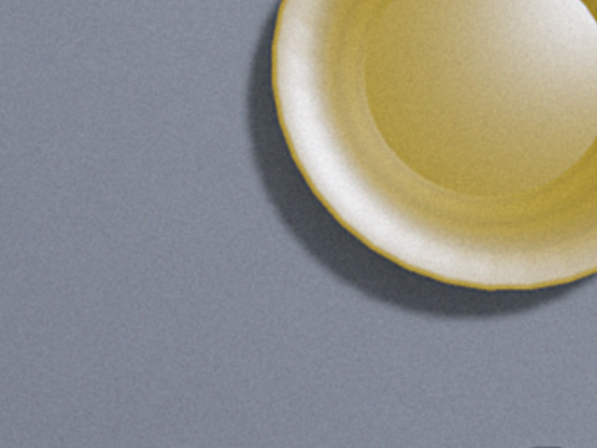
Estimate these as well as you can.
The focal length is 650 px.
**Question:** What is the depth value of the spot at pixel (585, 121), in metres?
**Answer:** ~0.32 metres

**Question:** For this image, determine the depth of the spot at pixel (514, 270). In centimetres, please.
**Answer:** ~30 centimetres

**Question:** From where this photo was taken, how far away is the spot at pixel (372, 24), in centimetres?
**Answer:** ~33 centimetres

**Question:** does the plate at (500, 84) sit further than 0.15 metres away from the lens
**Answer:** yes

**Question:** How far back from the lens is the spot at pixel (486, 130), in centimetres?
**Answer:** ~32 centimetres

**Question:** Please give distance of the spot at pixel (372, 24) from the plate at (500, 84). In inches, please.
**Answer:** ~3 inches

